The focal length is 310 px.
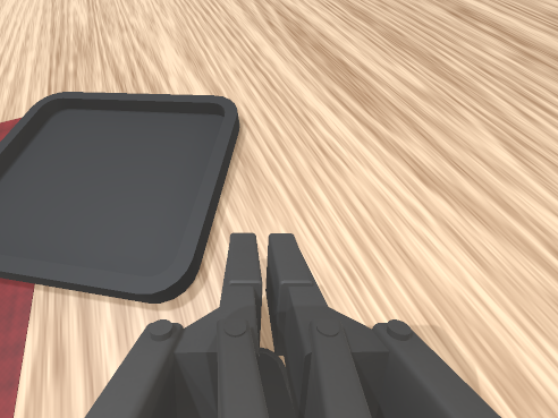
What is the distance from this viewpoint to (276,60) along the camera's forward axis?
0.230 meters

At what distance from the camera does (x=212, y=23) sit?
0.267 meters

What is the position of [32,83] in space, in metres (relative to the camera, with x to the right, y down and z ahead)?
(-0.200, -0.102, 0.228)

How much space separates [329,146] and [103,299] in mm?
138

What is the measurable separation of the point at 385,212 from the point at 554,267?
0.214 ft

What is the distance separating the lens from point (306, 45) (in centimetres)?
23.9

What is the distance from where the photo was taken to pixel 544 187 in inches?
6.33

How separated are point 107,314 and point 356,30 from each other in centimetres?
26.0

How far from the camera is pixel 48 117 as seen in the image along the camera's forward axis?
19.7 centimetres

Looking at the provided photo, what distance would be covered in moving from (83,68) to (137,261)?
0.644ft

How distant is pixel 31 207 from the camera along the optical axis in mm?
156

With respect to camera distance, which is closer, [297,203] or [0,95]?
[297,203]

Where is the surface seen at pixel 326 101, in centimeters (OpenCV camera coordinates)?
(2.9, -7.0, 20.1)

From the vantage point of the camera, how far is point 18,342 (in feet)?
0.402

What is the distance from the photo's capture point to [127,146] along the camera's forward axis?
18.0cm
